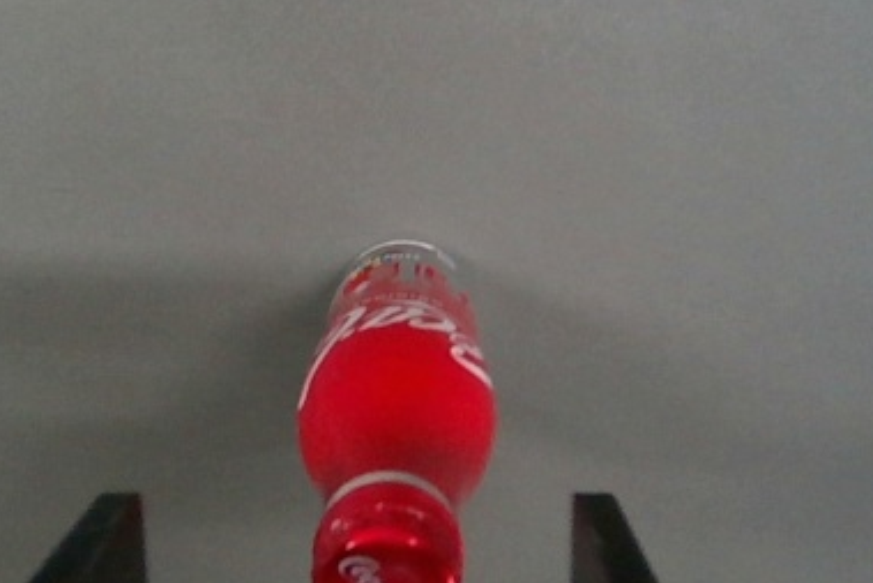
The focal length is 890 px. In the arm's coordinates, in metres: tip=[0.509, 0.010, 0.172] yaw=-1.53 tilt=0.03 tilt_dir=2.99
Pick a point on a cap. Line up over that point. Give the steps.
Cap: at (385, 577)
Spot straight below the gripper: (362, 413)
Offset right in the image ≈ 0.006 m
Offset up in the image ≈ -0.016 m
Image right, in the arm's axes = (cos(yaw), sin(yaw)) = (cos(-1.53), sin(-1.53)) = (0.041, -0.999)
Image up, in the arm's axes = (-sin(yaw), cos(yaw)) = (0.999, 0.041)
Move = offset right × image right + offset up × image up = 0.006 × (0.041, -0.999) + (-0.016) × (0.999, 0.041) = (-0.016, -0.007) m
Target = tip + move = (0.509, 0.010) + (-0.016, -0.007) = (0.493, 0.003) m
Length of the move = √((-0.016)² + (-0.007)²) = 0.017 m
Lined up to begin with (within 0.02 m)? 0.017 < 0.02, so yes
